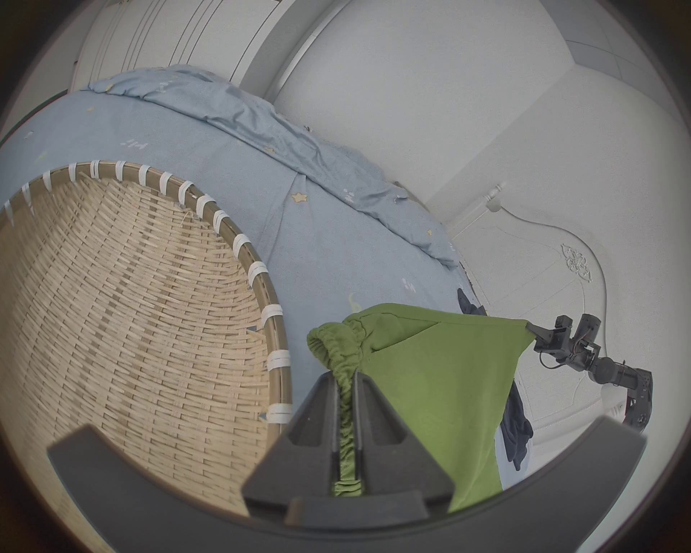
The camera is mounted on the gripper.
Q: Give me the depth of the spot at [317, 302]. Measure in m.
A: around 0.228 meters
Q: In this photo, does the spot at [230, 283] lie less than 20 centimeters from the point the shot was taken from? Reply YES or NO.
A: YES
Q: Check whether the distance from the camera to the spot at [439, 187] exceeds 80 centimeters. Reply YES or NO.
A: YES
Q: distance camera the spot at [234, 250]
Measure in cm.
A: around 11.2 centimeters
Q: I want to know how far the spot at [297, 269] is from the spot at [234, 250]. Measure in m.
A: around 0.127 meters
